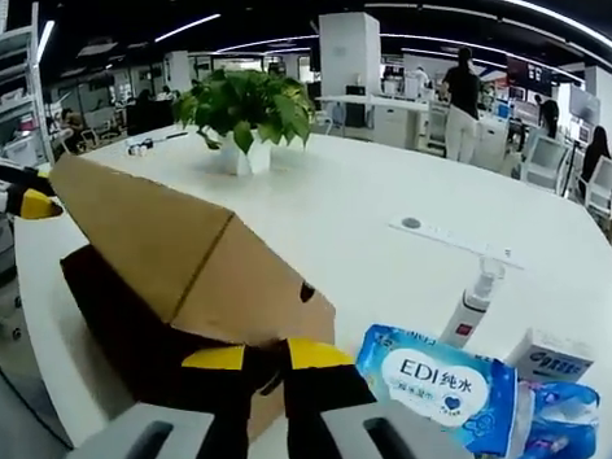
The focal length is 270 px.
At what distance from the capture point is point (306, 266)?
399mm

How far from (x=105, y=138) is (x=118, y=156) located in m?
4.81

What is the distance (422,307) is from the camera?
12.84 inches

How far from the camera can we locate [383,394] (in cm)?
19.0

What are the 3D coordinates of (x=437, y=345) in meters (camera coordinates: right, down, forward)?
(0.134, 0.114, 0.232)

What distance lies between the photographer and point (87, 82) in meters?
4.12

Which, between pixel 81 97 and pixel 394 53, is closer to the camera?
pixel 81 97

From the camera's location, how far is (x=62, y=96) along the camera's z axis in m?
3.75

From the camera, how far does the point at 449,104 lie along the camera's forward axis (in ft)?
7.24

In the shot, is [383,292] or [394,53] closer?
[383,292]

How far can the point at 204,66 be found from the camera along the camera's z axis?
5566mm

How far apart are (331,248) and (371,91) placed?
5.48 m

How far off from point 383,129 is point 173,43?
5.81m

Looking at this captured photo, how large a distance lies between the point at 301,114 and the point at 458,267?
1.668 ft

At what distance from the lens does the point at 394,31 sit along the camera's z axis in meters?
4.85

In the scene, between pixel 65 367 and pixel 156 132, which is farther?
pixel 156 132

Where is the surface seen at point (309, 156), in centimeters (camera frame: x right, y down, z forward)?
(1.4, -23.6, 86.4)

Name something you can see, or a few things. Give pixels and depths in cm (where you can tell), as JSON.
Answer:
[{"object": "slim white bottle", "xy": [475, 296], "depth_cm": 21.4}, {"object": "small white carton", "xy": [550, 361]}]
